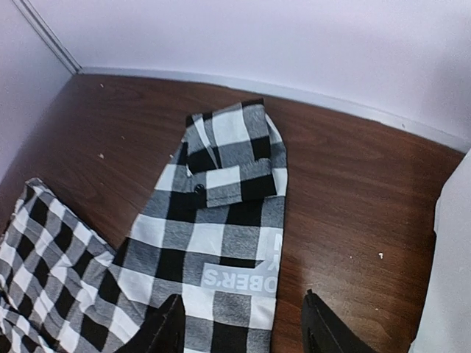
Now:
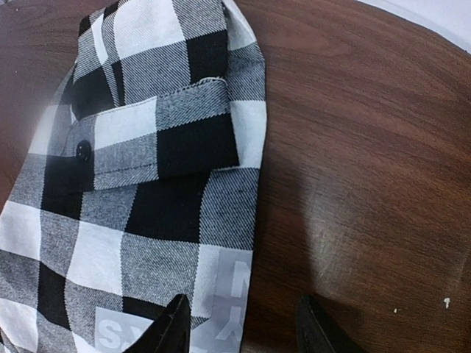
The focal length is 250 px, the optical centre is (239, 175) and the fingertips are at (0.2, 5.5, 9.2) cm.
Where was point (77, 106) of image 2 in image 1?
[192, 166]
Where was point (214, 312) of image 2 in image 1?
[266, 257]
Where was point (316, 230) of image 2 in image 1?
[309, 221]
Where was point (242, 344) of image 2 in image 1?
[279, 272]
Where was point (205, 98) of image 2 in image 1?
[262, 167]
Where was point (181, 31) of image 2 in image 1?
[248, 135]
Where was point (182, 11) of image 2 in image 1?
[248, 125]
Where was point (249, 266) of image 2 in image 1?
[282, 236]
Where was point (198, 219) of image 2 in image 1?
[260, 216]
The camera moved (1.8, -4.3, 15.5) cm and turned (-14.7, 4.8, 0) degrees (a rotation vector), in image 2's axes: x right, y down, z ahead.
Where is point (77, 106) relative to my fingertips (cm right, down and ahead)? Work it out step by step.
In image 1: (192, 166)
Lens distortion: too large to triangulate
Estimated depth: about 12.8 cm
Right of the camera: about -10.0 cm
Down from the camera: about -4.2 cm
Offset = (right, down, depth) - fingertips = (-10.0, -4.2, 12.8) - (0.2, 5.5, 9.2) = (-10.2, -9.7, 3.6) cm
Would closing now pinch that exact spot? no
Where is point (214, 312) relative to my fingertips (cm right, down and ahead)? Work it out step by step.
In image 1: (266, 257)
Lens distortion: large, but it has little effect on this depth
Without the rotation = (266, 257) rotated by (14.7, -4.8, 0) degrees = (244, 190)
Disparity in y = 190 - 312 = -122 px
Pixels from centre = 190 - 175 = 15 px
Depth = (focal length * move down - pixels from centre * move ahead) / disparity = (250 * (-4.3) - 15 * 15.5) / (-122) = (-1075 - 232.5) / (-122) = -1307.5 / (-122) = 10.7 cm
Right of the camera: about -1.2 cm
Down from the camera: about 6.6 cm
Offset = (right, down, depth) - fingertips = (-1.2, 6.6, 10.7) - (0.2, 5.5, 9.2) = (-1.4, 1.1, 1.5) cm
Would closing now pinch that exact spot? maybe
